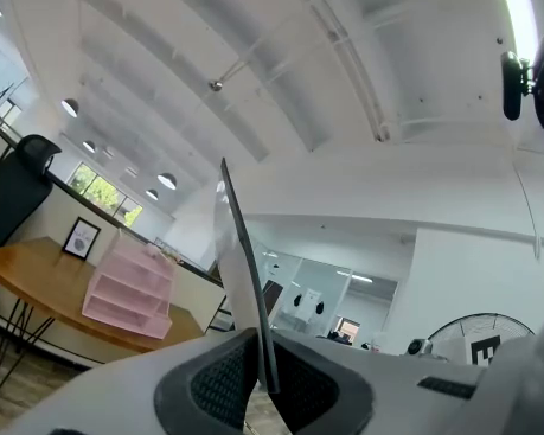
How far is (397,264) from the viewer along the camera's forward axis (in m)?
2.903

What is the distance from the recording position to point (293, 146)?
3320 mm

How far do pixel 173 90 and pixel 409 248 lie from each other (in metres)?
5.580

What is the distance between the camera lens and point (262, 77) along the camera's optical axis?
7.338ft

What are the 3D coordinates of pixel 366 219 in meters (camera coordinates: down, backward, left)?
(0.008, -1.698, -0.945)

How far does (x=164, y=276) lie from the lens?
0.549 metres

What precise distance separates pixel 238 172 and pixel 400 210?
3594mm

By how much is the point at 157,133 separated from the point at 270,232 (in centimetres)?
418.2

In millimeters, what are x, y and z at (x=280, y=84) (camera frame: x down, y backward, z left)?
(-1953, -2372, -145)

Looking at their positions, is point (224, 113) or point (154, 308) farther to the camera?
point (224, 113)

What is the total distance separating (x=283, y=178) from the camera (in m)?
2.990

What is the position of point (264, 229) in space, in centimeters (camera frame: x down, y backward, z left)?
(32.0, -485.1, 19.1)

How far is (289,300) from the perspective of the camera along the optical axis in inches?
143.96

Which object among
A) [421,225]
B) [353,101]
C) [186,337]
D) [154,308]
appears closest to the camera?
[154,308]

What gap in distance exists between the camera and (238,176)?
4.194 meters

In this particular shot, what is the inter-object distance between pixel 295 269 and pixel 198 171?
3.963m

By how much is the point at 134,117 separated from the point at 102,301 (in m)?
5.538

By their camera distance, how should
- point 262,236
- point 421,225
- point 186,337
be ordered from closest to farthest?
point 186,337 → point 421,225 → point 262,236

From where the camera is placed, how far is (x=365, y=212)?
1.704 metres

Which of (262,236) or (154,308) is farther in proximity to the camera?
(262,236)

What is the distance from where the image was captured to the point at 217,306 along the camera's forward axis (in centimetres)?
126.0

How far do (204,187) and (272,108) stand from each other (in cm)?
374.2

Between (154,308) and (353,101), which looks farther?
(353,101)
